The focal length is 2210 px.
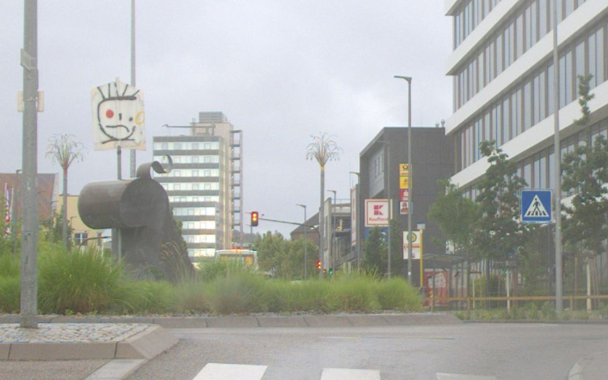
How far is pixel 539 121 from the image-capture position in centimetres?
5265

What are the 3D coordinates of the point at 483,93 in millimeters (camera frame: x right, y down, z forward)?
(4270, -2283, 52595)

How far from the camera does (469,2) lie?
52.5m

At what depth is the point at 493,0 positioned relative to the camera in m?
53.0

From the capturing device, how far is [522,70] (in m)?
52.6

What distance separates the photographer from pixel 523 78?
2075 inches

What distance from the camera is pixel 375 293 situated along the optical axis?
3443 centimetres

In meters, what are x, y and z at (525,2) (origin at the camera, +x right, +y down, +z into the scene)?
(5.24, -4.41, 52.31)

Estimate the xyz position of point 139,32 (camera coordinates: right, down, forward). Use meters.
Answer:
(-0.73, -0.69, 9.90)

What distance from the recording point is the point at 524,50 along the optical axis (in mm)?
52262

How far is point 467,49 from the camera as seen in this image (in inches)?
2076

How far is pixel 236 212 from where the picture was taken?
9.86 m
